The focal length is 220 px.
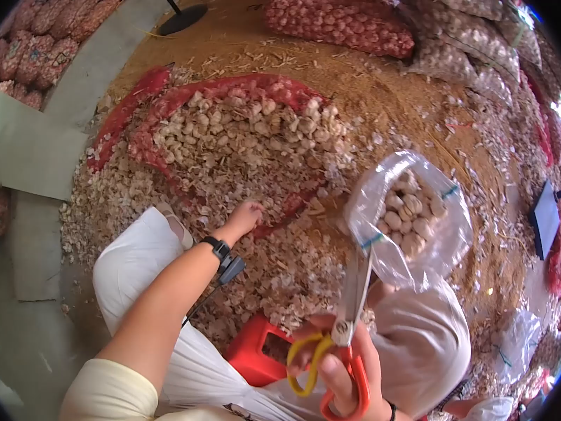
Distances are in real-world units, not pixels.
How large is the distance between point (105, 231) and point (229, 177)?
0.720 metres

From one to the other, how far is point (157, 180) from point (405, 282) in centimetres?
96.3

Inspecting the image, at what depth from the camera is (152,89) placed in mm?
834

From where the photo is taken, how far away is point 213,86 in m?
0.692

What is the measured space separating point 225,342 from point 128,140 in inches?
41.55

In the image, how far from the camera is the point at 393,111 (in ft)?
2.400

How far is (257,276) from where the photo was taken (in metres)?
0.718

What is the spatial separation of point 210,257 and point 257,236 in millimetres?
352

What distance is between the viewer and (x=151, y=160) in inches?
28.79

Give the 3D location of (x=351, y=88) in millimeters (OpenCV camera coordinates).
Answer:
(300, -509, 766)

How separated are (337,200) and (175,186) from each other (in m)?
0.625

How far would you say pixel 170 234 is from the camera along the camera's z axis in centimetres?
57.6

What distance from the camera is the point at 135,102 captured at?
2.886 ft

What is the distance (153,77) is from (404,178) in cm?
123.7

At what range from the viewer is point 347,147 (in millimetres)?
716

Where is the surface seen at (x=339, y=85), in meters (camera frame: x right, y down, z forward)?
(0.256, -0.527, 0.781)

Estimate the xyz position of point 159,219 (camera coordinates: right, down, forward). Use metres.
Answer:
(-0.347, 0.024, 0.551)

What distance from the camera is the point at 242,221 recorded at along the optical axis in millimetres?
467
